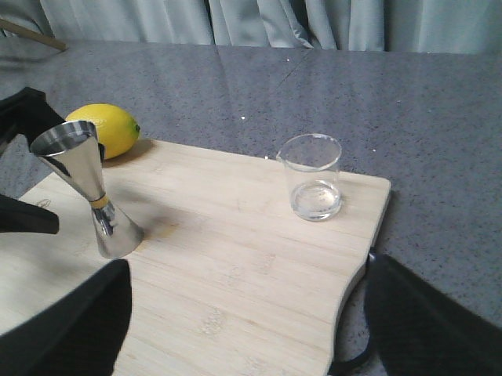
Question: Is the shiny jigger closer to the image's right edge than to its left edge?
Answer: No

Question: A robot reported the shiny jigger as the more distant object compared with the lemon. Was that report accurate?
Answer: No

